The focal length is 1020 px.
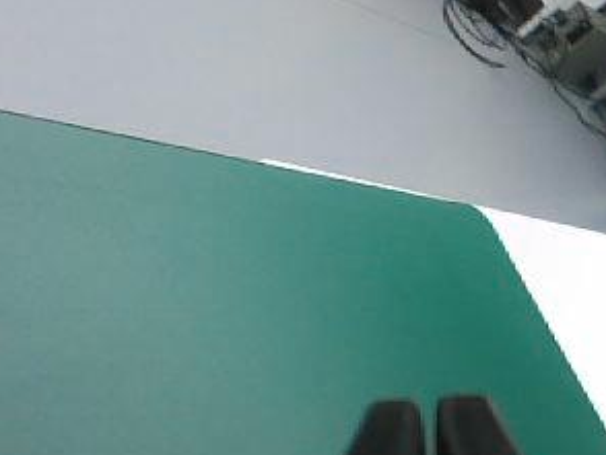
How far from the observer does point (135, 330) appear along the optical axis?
627 mm

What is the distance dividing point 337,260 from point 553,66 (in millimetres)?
5004

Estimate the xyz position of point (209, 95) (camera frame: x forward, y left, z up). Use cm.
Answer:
(296.0, 26.5, 37.9)

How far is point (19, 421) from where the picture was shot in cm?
53.4

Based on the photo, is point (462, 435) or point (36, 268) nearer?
point (462, 435)

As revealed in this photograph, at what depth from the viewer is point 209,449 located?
2.003ft

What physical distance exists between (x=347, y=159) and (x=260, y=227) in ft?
8.34

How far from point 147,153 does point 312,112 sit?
261.3 cm

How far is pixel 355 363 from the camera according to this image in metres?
0.77

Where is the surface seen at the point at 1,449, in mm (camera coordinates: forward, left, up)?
(517, 144, -107)

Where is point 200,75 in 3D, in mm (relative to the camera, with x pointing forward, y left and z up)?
(2988, 291, 442)

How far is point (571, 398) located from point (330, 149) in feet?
7.65

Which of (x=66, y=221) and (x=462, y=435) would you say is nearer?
(x=462, y=435)

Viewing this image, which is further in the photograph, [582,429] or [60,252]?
[582,429]

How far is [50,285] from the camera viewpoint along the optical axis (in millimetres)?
605

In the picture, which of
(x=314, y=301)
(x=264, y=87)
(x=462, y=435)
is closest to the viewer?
(x=462, y=435)

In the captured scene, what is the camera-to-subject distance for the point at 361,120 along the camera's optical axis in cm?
356.0

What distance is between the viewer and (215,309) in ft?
2.27

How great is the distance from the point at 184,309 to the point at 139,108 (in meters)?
2.08

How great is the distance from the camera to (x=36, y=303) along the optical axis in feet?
1.93

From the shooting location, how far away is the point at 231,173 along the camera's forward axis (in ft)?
2.65

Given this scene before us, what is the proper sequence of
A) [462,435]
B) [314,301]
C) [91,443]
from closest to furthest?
[462,435]
[91,443]
[314,301]

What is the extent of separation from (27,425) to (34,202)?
6.06 inches
